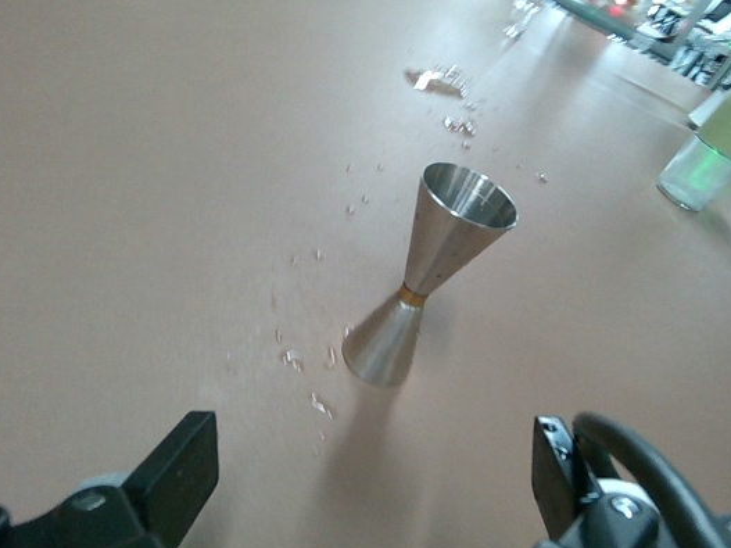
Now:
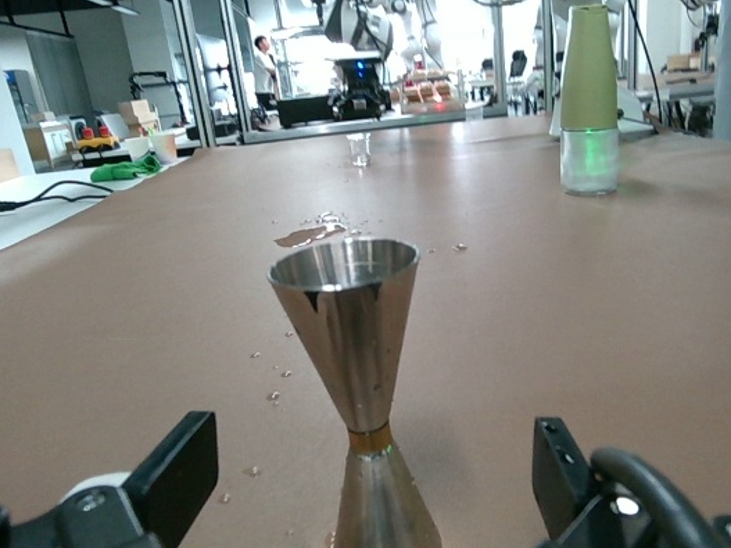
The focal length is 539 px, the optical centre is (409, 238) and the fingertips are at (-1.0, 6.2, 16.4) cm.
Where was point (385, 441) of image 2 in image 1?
[419, 304]
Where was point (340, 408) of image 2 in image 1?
[408, 269]
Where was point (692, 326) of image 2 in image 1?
[657, 358]
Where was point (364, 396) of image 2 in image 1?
[426, 273]
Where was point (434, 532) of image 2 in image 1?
[410, 365]
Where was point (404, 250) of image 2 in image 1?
[511, 211]
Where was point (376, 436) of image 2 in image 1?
[416, 298]
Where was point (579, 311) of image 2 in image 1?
[590, 292]
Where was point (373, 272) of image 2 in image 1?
[482, 208]
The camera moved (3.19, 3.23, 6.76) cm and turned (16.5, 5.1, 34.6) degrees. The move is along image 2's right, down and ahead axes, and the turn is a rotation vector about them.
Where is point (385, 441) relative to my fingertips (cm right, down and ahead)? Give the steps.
Match in image 1: (419, 304)
Lens distortion: small
Corrected for the turn = (419, 304) rotated by (-16.5, -5.1, -34.6) degrees = (459, 457)
Parallax in x = 459 - 385 = 74 px
Pixels from centre = 459 - 409 = 50 px
Depth = (focal length · move right - pixels from centre · move ahead) / parallax = (539 · 3.19 - 50 · 6.76) / 74 = (1719.41 - 338) / 74 = 1381.41 / 74 = 18.7 cm
Right of the camera = (x - centre x) · depth / focal length = (385 - 409) · 18.7 / 539 = -0.8 cm
Down from the camera = (y - centre y) · depth / focal length = (441 - 238) · 18.7 / 539 = 7.0 cm
From the fingertips = (right, down, depth) - fingertips = (-0.8, 7.0, 18.7) - (-1.0, 6.2, 16.4) = (0.2, 0.8, 2.3) cm
Between the fingers? no
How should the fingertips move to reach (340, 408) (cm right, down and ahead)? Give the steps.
Match in image 1: (408, 269)
Lens distortion: small
Corrected for the turn = (408, 269) rotated by (-16.5, -5.1, -34.6) degrees = (428, 432)
Parallax in x = 428 - 340 = 88 px
Pixels from centre = 428 - 409 = 19 px
Depth = (focal length · move right - pixels from centre · move ahead) / parallax = (539 · 3.19 - 19 · 6.76) / 88 = (1719.41 - 128.44) / 88 = 1590.97 / 88 = 18.1 cm
Right of the camera = (x - centre x) · depth / focal length = (340 - 409) · 18.1 / 539 = -2.3 cm
Down from the camera = (y - centre y) · depth / focal length = (408 - 238) · 18.1 / 539 = 5.7 cm
From the fingertips = (right, down, depth) - fingertips = (-2.3, 5.7, 18.1) - (-1.0, 6.2, 16.4) = (-1.3, -0.5, 1.7) cm
Between the fingers? no
